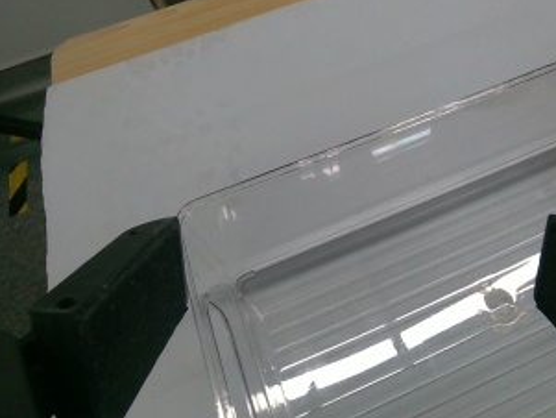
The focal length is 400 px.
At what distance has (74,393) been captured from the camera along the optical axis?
0.07 metres

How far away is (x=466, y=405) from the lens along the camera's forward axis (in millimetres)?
178

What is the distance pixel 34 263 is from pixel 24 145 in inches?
17.39

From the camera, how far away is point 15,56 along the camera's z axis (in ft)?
4.57

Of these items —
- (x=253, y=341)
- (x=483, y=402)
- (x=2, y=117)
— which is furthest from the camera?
(x=2, y=117)

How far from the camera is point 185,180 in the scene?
0.925 feet

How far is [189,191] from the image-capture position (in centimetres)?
27.6

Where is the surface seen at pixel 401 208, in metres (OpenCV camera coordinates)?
(0.075, -0.001, 0.237)

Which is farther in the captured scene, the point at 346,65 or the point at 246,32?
the point at 246,32

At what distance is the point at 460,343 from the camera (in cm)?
19.2

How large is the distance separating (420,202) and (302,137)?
3.72 inches

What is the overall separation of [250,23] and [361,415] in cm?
32.3

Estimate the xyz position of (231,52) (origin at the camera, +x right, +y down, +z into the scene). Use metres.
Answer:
(-0.038, -0.132, 0.344)

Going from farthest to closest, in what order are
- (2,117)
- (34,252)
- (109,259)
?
(2,117) → (34,252) → (109,259)

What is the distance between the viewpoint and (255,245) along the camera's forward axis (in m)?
0.24

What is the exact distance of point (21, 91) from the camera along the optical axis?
1472 mm

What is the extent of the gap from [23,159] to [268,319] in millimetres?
1314

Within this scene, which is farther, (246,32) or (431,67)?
(246,32)

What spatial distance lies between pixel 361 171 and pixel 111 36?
11.79 inches

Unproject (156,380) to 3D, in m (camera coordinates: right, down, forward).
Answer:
(-0.063, 0.089, 0.216)

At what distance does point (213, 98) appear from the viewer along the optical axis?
1.046 ft

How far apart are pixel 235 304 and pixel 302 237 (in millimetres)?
54

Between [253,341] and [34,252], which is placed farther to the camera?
[34,252]
